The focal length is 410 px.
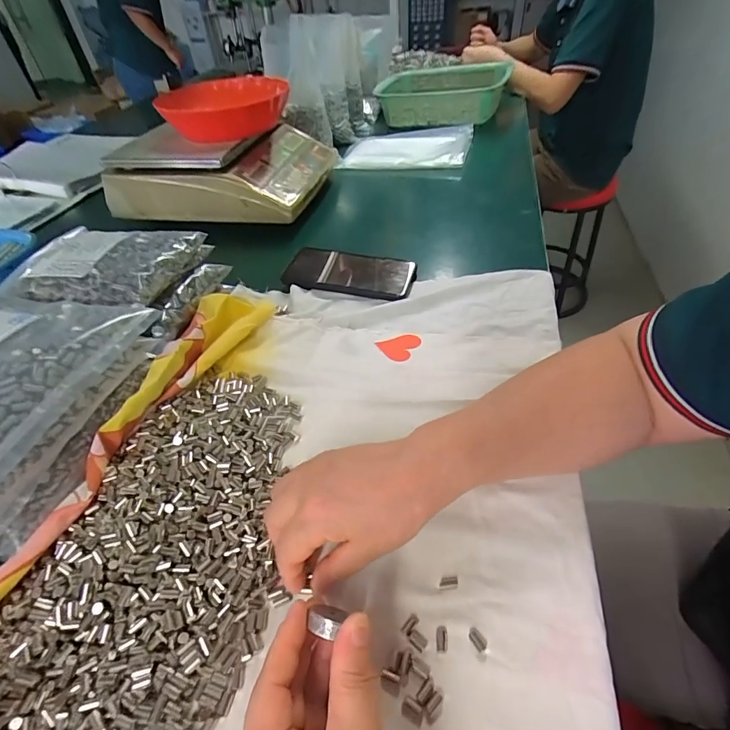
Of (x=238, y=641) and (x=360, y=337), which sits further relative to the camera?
(x=360, y=337)

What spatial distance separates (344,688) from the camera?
179mm

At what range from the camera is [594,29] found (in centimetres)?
89.2

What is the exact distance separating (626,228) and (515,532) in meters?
1.80

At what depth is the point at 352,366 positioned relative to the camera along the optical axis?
1.368 ft

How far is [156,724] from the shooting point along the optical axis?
0.22 meters

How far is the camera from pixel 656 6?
1074mm

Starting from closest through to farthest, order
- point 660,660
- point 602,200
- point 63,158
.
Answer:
point 660,660 → point 63,158 → point 602,200

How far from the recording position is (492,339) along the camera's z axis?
42.3 centimetres

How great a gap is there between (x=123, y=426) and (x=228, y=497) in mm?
114

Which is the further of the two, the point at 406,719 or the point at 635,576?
the point at 635,576

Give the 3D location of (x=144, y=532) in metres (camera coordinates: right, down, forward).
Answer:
(-0.153, 0.117, 0.281)

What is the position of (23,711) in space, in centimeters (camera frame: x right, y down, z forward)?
(-18.8, 19.1, 22.1)

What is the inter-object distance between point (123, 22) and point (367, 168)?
6.287 ft

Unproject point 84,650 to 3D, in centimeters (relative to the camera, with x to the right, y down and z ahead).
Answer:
(-16.6, 16.8, 23.8)

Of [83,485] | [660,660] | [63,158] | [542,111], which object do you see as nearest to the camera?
[83,485]

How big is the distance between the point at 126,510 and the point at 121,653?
0.09 m

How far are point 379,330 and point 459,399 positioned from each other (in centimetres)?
13.0

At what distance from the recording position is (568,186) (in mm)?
1295

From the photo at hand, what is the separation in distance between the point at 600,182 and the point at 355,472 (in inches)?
56.96

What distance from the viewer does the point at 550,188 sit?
1288mm

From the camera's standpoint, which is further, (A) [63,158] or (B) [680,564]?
(A) [63,158]

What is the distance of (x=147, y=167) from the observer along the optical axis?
2.024 feet
